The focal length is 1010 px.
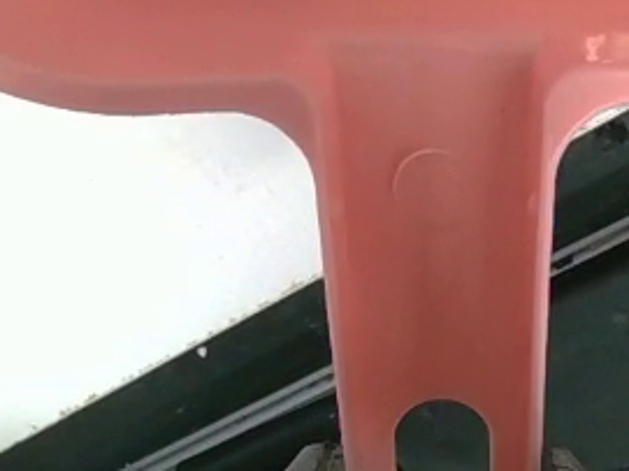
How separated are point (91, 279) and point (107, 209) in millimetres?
23

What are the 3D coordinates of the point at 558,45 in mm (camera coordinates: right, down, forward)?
(28, -22, 116)

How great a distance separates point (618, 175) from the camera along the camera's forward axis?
0.227 meters

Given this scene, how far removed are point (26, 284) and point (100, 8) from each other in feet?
0.498

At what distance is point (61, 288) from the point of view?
0.887ft

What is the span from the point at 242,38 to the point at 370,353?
0.042 meters

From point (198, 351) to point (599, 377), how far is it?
0.353ft

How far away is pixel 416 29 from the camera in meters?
0.120

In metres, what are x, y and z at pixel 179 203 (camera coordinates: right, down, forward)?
(-0.031, -0.007, 0.249)

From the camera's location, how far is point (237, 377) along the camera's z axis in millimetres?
281

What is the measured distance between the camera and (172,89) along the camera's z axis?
123 millimetres

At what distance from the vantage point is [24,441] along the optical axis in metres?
0.308

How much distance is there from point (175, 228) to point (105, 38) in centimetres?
12.8

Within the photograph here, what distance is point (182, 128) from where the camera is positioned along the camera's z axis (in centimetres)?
23.7

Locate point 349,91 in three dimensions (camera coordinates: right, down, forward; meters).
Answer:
(0.004, -0.017, 0.121)

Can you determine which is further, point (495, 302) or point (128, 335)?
point (128, 335)

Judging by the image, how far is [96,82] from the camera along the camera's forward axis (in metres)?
0.122

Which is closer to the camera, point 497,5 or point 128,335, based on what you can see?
point 497,5

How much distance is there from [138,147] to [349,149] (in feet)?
0.420

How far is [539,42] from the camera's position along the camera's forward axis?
117mm
